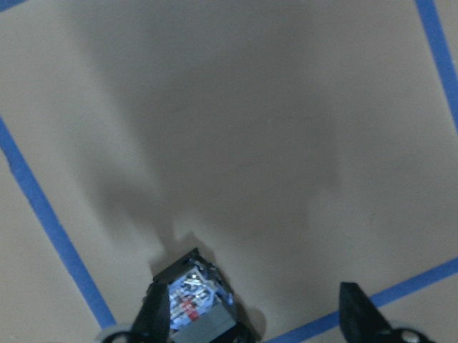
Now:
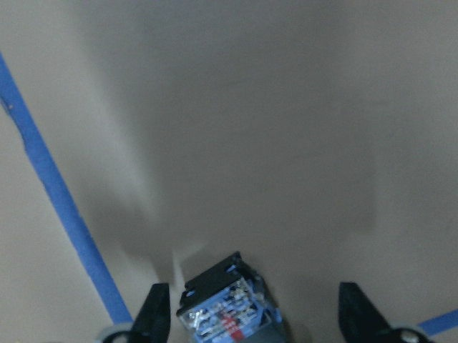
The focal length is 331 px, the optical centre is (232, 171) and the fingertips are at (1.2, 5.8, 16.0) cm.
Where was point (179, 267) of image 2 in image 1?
[148, 264]
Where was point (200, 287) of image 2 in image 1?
[163, 279]
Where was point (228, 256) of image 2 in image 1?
[188, 252]
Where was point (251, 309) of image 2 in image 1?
[204, 293]
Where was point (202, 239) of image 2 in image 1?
[166, 239]
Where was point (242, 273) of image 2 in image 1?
[197, 264]
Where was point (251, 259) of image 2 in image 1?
[208, 254]
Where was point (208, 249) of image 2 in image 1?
[172, 247]
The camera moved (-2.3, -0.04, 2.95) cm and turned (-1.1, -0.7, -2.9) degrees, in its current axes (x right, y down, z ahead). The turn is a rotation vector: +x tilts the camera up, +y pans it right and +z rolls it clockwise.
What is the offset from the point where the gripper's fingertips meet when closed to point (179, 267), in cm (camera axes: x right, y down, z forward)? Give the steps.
Match in image 1: (148, 264)
Lens distortion: small
Without the rotation = (148, 264) rotated by (1.1, 0.7, 2.9) degrees = (148, 253)
Shift in x = 148 - 179 = -31 px
Pixels from centre = 148 - 232 = -84 px
Depth = (focal length * move right - pixels from centre * move ahead) / shift = (331 * (-2.3) - (-84) * 2.95) / (-31) = (-761.3 - (-247.8)) / (-31) = -513.5 / (-31) = 16.6 cm
Right of the camera = (x - centre x) * depth / focal length = (179 - 232) * 16.6 / 331 = -2.7 cm
Down from the camera = (y - centre y) * depth / focal length = (267 - 171) * 16.6 / 331 = 4.8 cm
Offset = (right, down, depth) - fingertips = (-2.7, 4.8, 16.6) - (1.2, 5.8, 16.0) = (-3.9, -1.0, 0.6) cm
If I closed now, would that point be between the fingertips? maybe
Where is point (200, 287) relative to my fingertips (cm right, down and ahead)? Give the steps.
Match in image 1: (163, 279)
Lens distortion: small
Without the rotation = (163, 279) rotated by (1.1, 0.7, 2.9) degrees = (162, 268)
Shift in x = 162 - 200 = -38 px
Pixels from centre = 162 - 232 = -70 px
Depth = (focal length * move right - pixels from centre * move ahead) / shift = (331 * (-2.3) - (-70) * 2.95) / (-38) = (-761.3 - (-206.5)) / (-38) = -554.8 / (-38) = 14.6 cm
Right of the camera = (x - centre x) * depth / focal length = (200 - 232) * 14.6 / 331 = -1.4 cm
Down from the camera = (y - centre y) * depth / focal length = (287 - 171) * 14.6 / 331 = 5.1 cm
Offset = (right, down, depth) - fingertips = (-1.4, 5.1, 14.6) - (1.2, 5.8, 16.0) = (-2.6, -0.7, -1.4) cm
If I closed now, would that point be between the fingertips? maybe
